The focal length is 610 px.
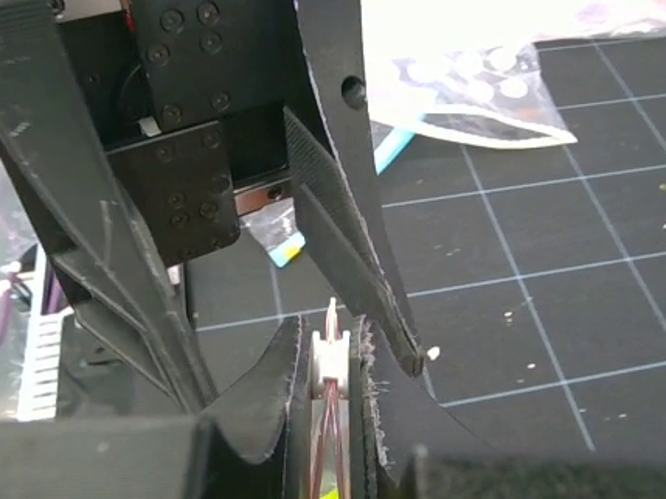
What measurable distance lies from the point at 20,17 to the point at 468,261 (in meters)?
0.470

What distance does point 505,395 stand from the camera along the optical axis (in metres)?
0.480

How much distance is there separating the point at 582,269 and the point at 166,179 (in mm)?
458

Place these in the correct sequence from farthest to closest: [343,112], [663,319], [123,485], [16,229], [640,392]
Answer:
1. [16,229]
2. [663,319]
3. [640,392]
4. [343,112]
5. [123,485]

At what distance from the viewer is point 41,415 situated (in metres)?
0.472

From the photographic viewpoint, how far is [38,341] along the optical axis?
1.668 feet

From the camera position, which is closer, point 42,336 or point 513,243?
point 42,336

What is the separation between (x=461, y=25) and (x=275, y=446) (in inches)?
29.31

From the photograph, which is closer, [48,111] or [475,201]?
[48,111]

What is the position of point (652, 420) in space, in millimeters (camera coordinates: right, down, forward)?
(251, 134, 466)

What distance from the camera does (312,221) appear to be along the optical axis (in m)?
0.198

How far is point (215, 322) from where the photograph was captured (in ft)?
1.712

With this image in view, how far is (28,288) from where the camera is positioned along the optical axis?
1.775ft

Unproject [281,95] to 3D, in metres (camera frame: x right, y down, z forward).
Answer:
(-0.016, -0.047, 0.188)

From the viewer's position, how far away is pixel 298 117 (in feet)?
0.601

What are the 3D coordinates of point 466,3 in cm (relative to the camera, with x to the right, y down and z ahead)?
(16.5, -30.3, 74.9)

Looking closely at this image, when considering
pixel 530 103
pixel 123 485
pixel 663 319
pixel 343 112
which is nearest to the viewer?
pixel 123 485

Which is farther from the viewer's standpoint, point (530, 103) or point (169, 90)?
point (530, 103)

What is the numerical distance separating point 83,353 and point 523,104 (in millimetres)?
503

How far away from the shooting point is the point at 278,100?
0.633 ft

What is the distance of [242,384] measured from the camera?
9.8 centimetres

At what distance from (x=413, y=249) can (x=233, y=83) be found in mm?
402

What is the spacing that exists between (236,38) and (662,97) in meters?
0.665
